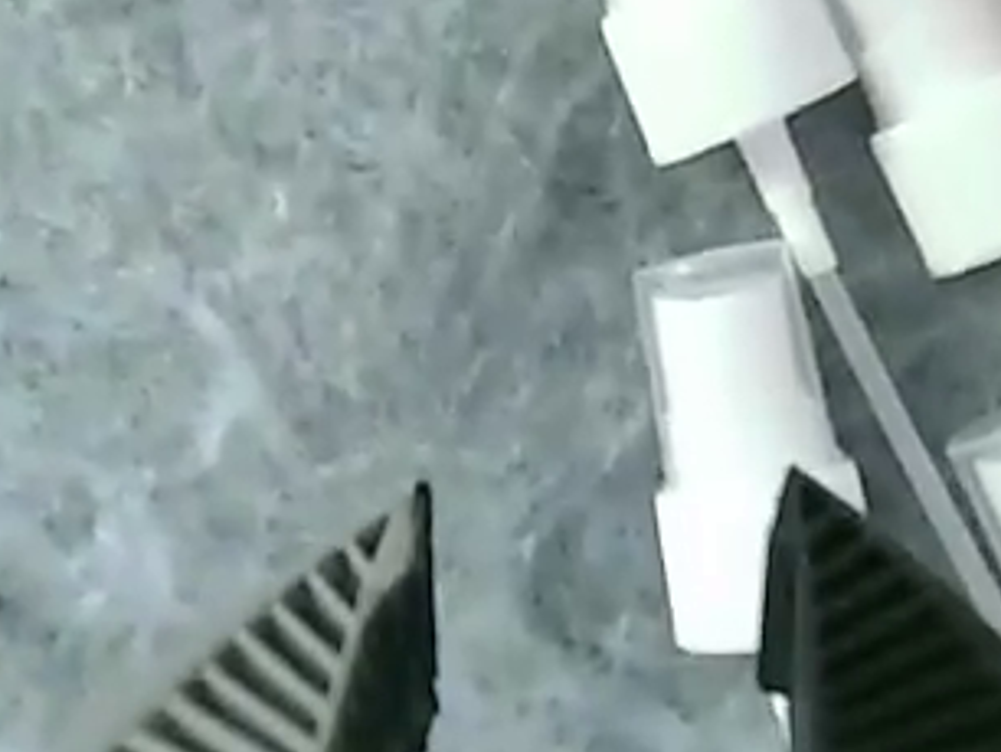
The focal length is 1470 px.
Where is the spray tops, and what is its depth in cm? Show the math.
Position in the image: (731, 433)
Edges: (663, 460), (835, 434)
Apparent span = √((835 − 663)² + (460 − 434)²) = 174 px
Real span ≈ 1.8 cm
Depth = focal length × real span ÷ apparent span = 1470 × 1.8 ÷ 174 = 15.2 cm
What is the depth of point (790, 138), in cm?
15.9
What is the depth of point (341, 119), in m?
0.16
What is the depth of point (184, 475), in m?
0.17
